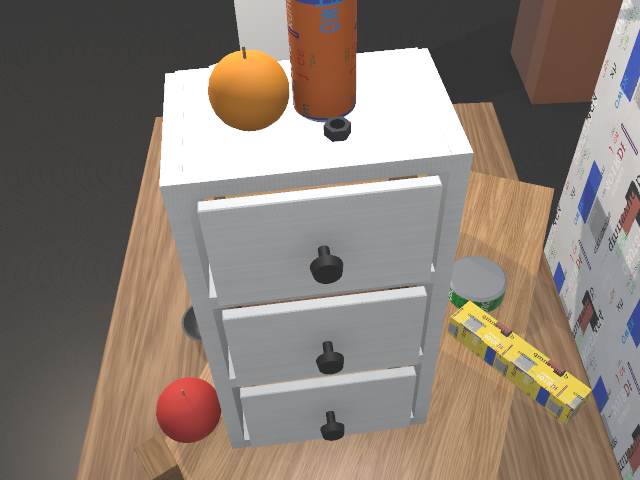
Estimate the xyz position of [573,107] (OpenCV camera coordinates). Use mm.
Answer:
(1045, -546, 2778)

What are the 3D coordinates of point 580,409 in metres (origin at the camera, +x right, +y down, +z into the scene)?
(0.327, 0.213, 0.847)

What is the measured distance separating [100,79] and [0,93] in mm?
434

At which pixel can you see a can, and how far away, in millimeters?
[477,283], 948 millimeters

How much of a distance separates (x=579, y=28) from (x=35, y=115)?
222.4cm

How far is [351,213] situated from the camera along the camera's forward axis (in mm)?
539

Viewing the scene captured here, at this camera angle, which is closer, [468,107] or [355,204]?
[355,204]

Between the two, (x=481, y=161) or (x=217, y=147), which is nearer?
(x=217, y=147)

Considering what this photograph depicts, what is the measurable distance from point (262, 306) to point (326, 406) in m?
0.191

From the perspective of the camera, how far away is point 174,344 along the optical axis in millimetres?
939

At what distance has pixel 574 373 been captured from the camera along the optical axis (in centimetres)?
88.8

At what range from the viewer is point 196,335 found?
93.7cm

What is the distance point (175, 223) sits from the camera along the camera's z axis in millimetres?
539

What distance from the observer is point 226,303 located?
602 millimetres

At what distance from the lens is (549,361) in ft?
2.801

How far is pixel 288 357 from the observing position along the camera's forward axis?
677 millimetres

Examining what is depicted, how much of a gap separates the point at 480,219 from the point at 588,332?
0.476 m

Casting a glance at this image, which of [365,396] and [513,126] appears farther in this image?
[513,126]
